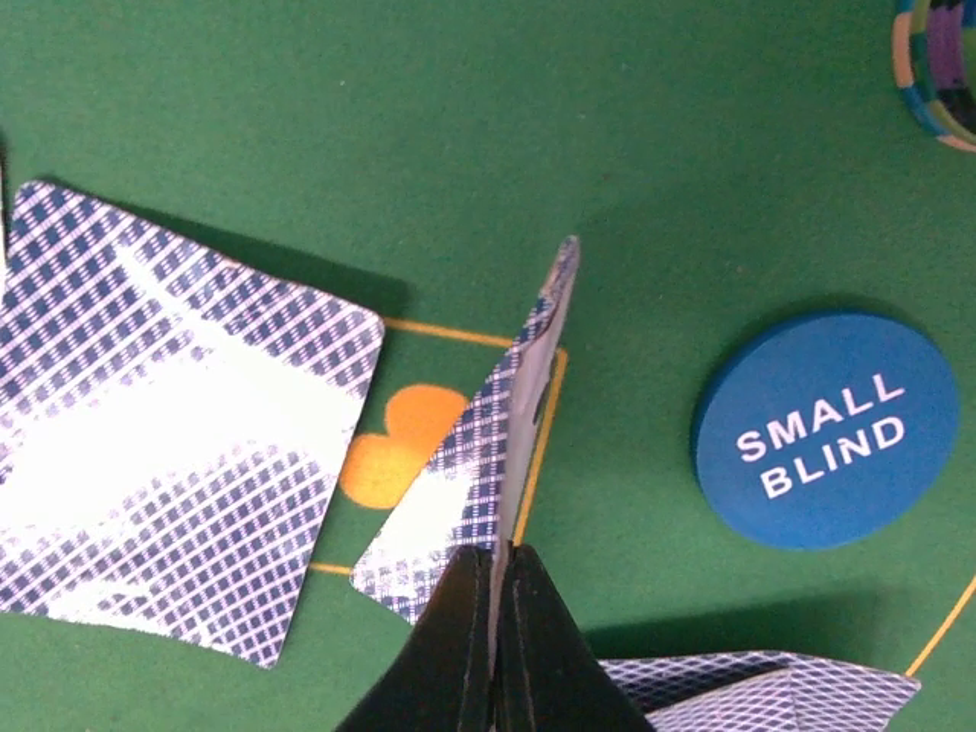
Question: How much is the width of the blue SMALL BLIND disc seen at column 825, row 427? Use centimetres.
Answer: around 5cm

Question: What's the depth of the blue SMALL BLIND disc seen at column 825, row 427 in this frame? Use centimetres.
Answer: around 11cm

